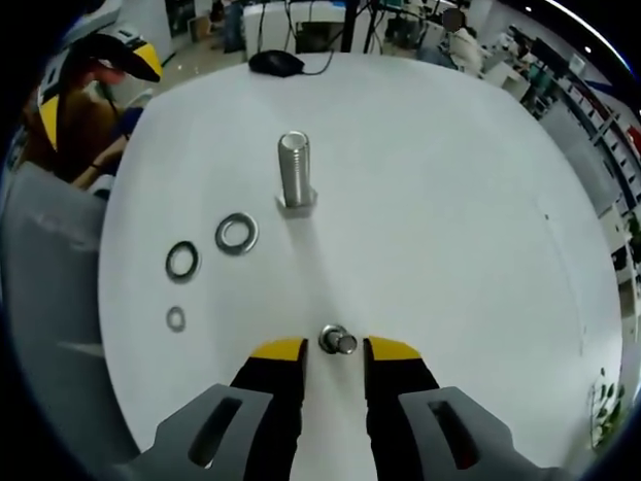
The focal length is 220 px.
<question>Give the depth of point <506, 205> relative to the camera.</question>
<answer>201 mm</answer>
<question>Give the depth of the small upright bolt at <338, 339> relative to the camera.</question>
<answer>131 mm</answer>
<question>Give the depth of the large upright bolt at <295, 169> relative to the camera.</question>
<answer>133 mm</answer>
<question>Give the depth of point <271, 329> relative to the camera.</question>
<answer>140 mm</answer>
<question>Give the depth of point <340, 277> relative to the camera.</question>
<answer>158 mm</answer>
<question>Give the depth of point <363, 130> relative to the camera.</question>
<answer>228 mm</answer>
